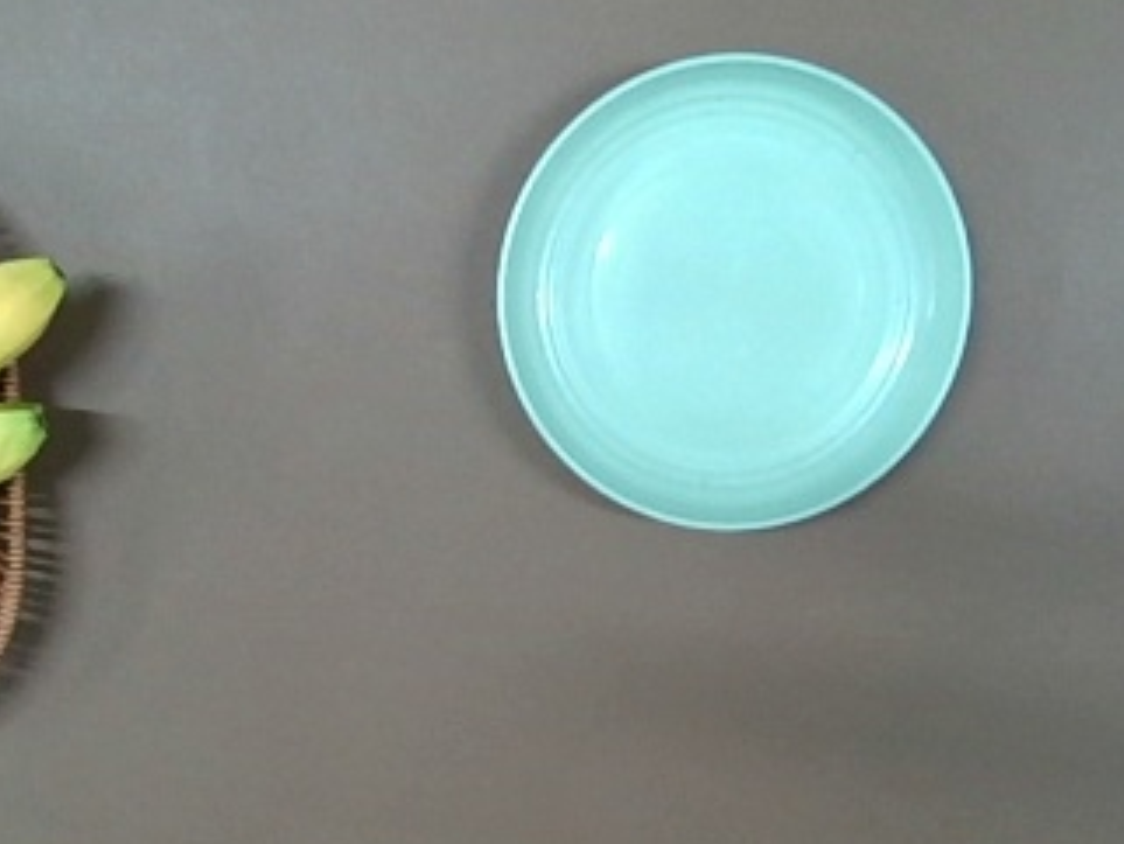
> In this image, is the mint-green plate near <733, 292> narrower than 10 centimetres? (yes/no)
no
